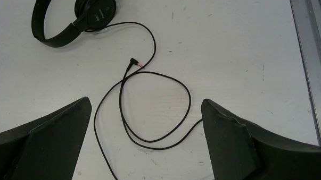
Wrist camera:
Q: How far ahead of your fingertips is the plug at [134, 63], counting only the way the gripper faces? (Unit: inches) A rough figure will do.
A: Roughly 6 inches.
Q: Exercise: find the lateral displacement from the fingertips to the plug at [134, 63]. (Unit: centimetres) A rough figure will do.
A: 3 centimetres to the left, approximately.
